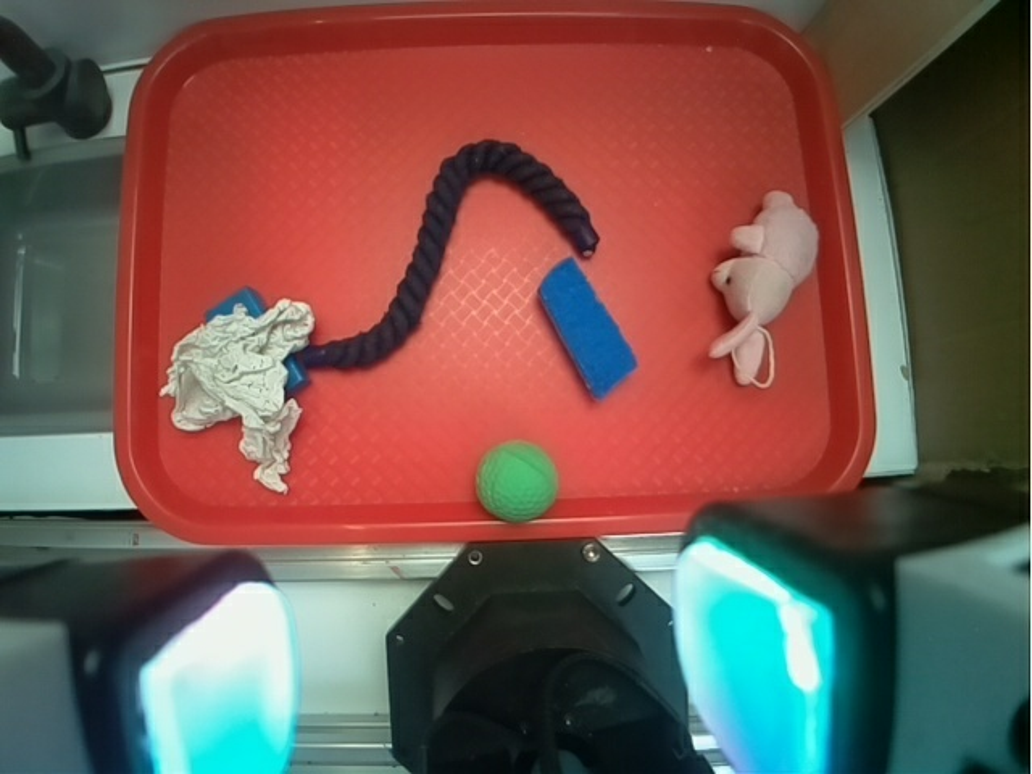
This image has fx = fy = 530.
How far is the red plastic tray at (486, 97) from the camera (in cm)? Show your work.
Actual size ≈ 41.0 cm
Edges: (117, 283), (859, 257)
Apparent size = √((859 − 117)² + (283 − 257)²) = 742 px
Distance = focal length × actual size / apparent size = 530 × 41.0 / 742 = 29.3 cm
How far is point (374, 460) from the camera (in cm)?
28.6
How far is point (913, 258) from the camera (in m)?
0.291
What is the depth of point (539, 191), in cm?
28.4
